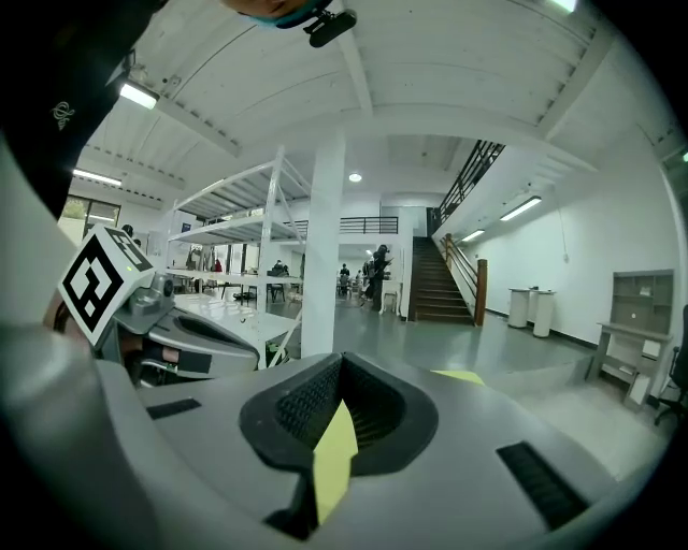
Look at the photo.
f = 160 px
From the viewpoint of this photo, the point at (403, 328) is 8 feet away.
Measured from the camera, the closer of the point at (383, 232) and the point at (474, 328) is the point at (474, 328).
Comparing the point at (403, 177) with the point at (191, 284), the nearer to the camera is the point at (191, 284).
